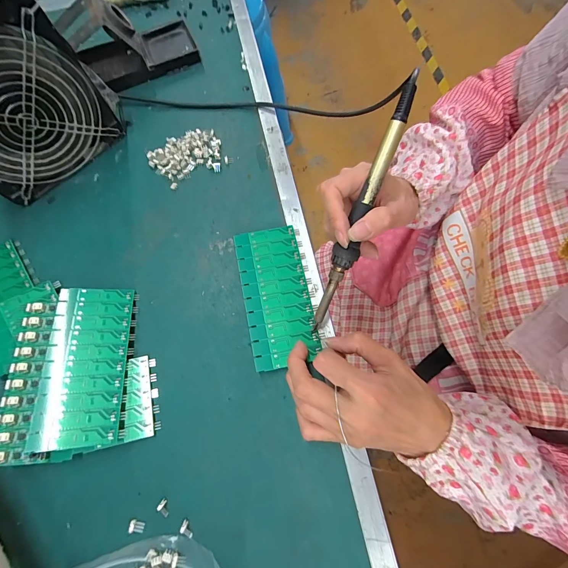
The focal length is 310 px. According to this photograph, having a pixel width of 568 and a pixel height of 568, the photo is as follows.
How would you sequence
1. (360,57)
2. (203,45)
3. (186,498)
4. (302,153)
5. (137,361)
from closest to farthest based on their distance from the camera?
(186,498)
(137,361)
(203,45)
(302,153)
(360,57)

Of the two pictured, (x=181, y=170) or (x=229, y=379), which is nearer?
(x=229, y=379)

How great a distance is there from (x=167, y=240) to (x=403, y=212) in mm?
239

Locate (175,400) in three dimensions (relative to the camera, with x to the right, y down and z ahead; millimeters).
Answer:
(-100, 107, 281)

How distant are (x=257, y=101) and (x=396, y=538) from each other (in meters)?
1.138

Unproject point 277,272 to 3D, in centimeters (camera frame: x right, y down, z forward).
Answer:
(-0.7, -1.1, 30.4)

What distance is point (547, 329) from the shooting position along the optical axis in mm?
211

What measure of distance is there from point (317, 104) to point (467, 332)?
1384mm

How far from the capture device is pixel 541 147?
23.0 centimetres

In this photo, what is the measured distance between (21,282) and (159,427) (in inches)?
8.45

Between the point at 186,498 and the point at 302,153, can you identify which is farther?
the point at 302,153

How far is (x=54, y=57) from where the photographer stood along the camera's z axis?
28.2 cm

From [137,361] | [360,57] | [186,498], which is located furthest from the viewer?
[360,57]

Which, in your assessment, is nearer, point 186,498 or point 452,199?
point 186,498

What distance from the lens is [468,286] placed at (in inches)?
12.27

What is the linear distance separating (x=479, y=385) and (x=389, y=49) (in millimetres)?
1739

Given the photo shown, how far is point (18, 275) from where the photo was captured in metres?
0.323

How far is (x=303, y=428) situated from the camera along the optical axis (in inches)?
9.55

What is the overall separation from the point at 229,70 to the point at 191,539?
51.5cm

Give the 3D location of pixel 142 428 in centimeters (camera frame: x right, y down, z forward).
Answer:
(-12.3, 12.6, 26.8)

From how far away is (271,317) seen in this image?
0.289 m

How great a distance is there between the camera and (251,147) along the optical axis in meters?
0.364

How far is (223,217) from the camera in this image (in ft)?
1.114
